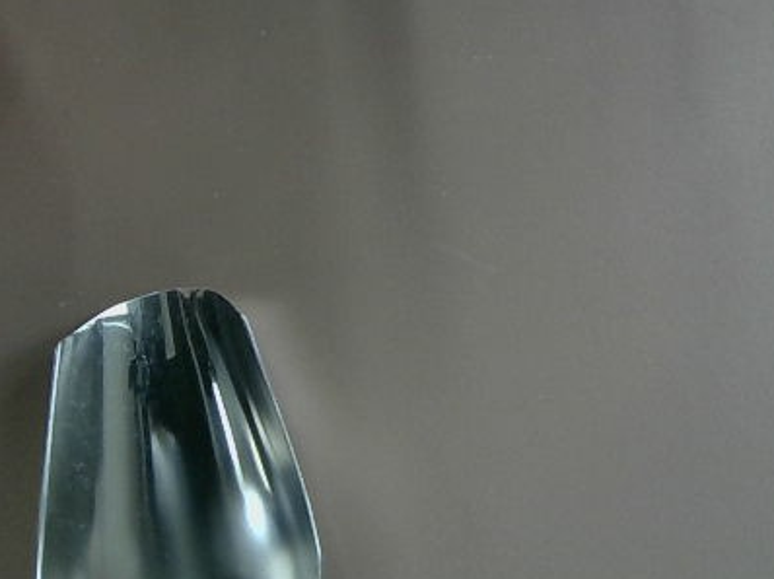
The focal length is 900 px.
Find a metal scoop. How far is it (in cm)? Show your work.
Pixel: (177, 539)
Edge pixels: (43, 485), (302, 485)
Apparent size = 302 - 43 = 259 px
Real size ≈ 8.9 cm
Distance from the camera = focal length * real size / apparent size = 900 * 8.9 / 259 = 30.9 cm
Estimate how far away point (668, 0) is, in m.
0.339
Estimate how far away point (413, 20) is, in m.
0.339
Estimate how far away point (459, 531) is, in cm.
33.8
